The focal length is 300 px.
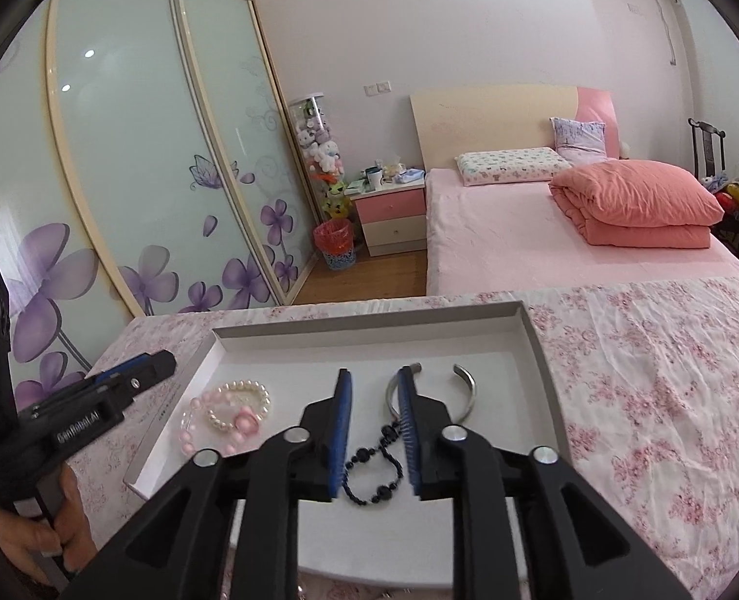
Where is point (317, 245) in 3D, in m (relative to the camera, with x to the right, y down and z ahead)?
(-0.345, -0.363, 1.953)

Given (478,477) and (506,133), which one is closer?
(478,477)

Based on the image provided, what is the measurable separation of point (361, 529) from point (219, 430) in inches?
6.30

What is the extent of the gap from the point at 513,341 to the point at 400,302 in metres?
0.137

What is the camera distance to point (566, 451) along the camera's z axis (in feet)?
0.413

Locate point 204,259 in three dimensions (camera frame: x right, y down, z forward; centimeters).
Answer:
(-73.9, -18.2, 119.4)

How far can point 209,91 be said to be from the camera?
3.621ft

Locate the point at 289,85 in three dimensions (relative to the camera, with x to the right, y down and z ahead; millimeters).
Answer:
(-584, -1552, 1710)

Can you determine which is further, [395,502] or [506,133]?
[506,133]

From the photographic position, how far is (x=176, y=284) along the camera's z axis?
40.65 inches

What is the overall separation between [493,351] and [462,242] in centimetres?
87.0

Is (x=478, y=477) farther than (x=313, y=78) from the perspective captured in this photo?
No

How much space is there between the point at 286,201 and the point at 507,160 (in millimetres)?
1401

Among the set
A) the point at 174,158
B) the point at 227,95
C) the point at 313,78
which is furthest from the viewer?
the point at 313,78

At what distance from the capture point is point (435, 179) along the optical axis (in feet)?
5.488

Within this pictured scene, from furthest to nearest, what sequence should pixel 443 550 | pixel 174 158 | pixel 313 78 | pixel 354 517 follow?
pixel 313 78
pixel 174 158
pixel 354 517
pixel 443 550

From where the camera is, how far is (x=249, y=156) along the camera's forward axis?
58.33 inches

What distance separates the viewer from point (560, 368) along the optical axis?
204 mm

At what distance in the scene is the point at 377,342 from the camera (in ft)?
0.902

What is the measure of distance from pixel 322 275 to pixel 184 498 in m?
1.998

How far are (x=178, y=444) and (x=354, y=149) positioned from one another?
210.9 centimetres

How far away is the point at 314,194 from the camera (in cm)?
222.0

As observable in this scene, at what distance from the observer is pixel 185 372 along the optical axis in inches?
10.47
